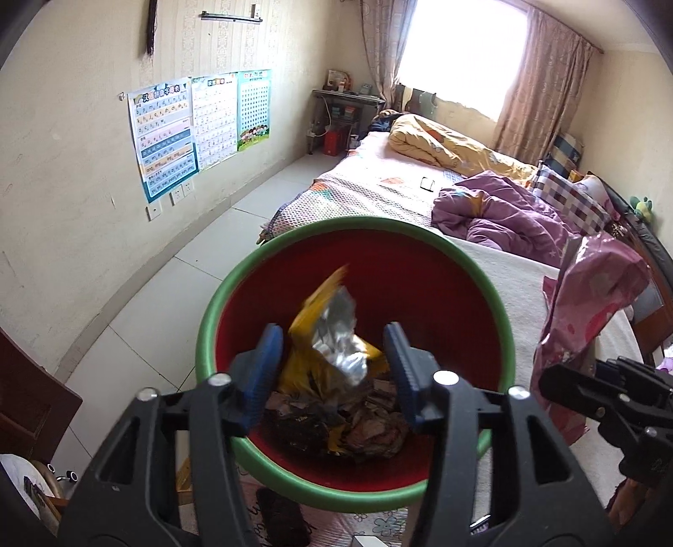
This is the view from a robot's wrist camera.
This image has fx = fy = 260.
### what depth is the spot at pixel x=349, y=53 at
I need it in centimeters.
Approximately 211.8 centimeters.

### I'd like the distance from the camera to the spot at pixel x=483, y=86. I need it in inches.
Approximately 73.7 inches.

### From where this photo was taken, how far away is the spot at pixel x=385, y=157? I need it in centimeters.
Approximately 151.5 centimeters.

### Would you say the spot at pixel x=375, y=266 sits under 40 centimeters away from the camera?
Yes.

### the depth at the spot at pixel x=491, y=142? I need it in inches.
Approximately 85.8 inches.

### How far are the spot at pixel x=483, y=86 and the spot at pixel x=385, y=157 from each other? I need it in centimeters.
Approximately 171.5 centimeters.

